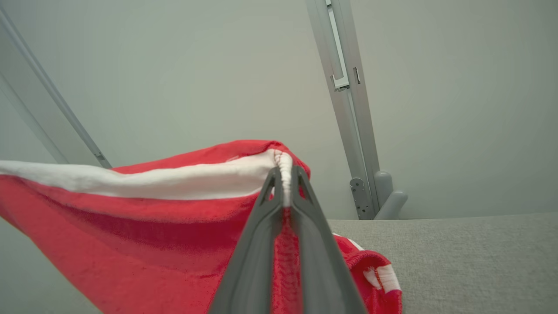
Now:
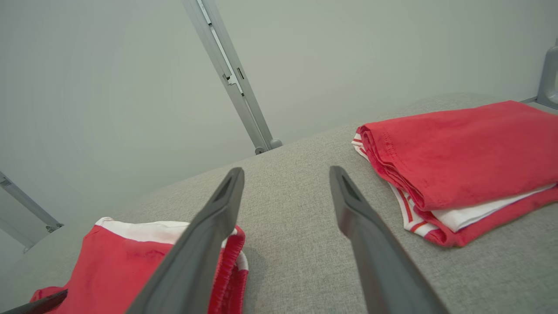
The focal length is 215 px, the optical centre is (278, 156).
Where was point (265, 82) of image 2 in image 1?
[391, 90]
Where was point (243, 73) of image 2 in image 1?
[359, 75]
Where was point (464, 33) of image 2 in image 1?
out of view
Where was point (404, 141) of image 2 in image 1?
out of view
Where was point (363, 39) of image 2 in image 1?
out of view
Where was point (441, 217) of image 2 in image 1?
out of view
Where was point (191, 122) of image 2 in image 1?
[276, 130]
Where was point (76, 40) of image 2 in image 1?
[170, 20]
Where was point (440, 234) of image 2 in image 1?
out of view
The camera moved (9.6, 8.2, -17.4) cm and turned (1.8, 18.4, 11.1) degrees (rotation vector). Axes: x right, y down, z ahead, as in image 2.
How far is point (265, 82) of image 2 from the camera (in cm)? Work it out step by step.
Match in image 1: (391, 90)
Lens distortion: small
Corrected for the turn = (391, 90) rotated by (-1.8, -18.4, -11.1) degrees = (301, 91)
Parallax in x = 301 − 265 = 36 px
Pixels from centre = 301 − 278 = 23 px
Depth = (focal length × move right − pixels from centre × move ahead) / parallax = (215 × 9.6 − 23 × (-17.4)) / 36 = (2064 − (-400.2)) / 36 = 2464.2 / 36 = 68.4 cm
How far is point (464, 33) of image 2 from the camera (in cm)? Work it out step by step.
Match in image 1: out of view, so can't triangulate
Estimated depth ≈ 61.0 cm
